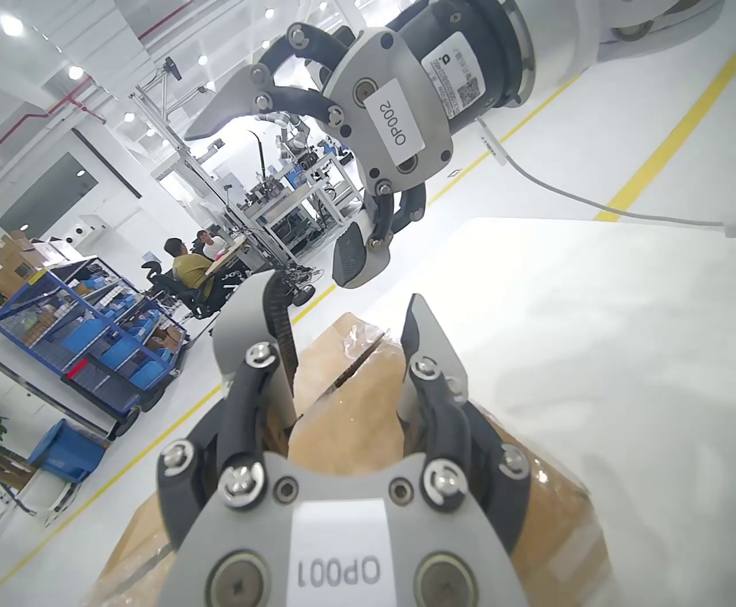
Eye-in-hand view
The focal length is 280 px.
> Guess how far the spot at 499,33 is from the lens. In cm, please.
11.6 centimeters
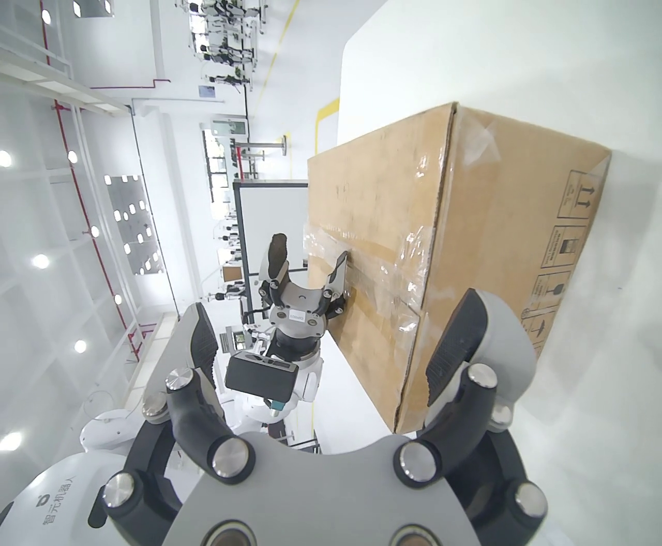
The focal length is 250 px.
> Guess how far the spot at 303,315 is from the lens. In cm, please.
30.6 centimeters
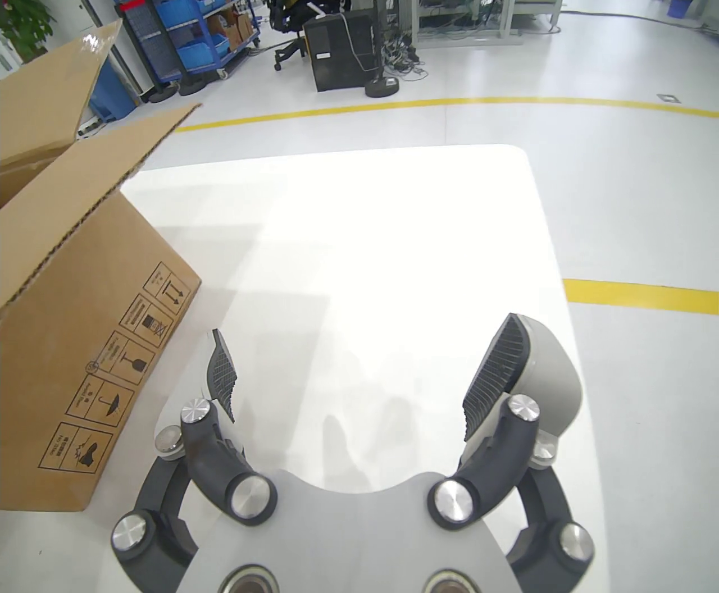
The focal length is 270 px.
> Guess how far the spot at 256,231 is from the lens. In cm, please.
34.6 centimeters
